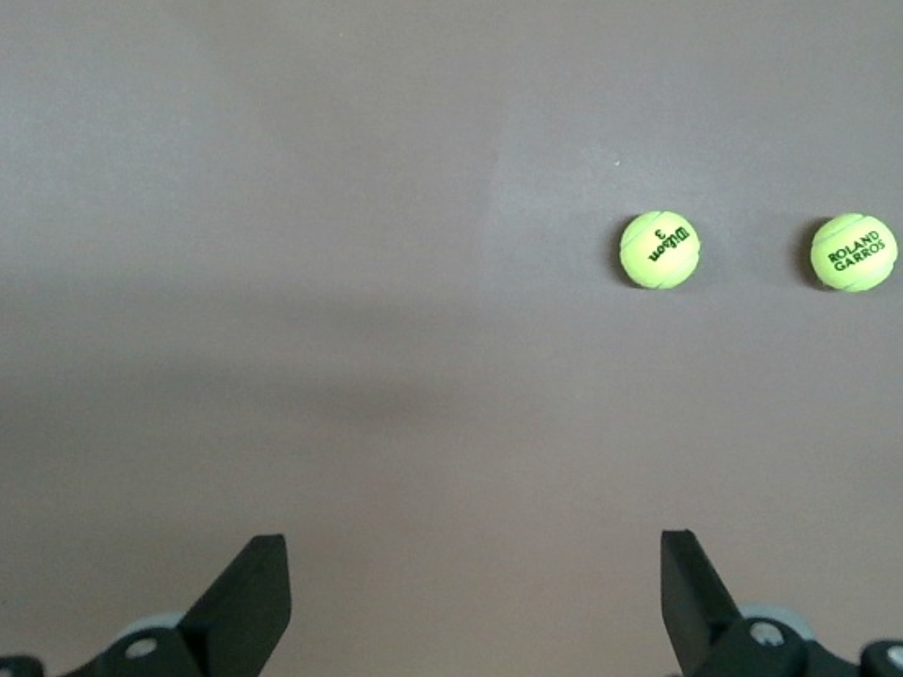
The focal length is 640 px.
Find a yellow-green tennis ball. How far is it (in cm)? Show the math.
Location: (661, 240)
Opposite edges: (620, 249), (698, 249)
Size in the image = 698 - 620 = 78 px
True size ≈ 6.8 cm
Depth = focal length * true size / size in the image = 640 * 6.8 / 78 = 55.8 cm
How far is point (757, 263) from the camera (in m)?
0.594
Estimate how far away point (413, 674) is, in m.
0.624
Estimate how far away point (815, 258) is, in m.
0.565
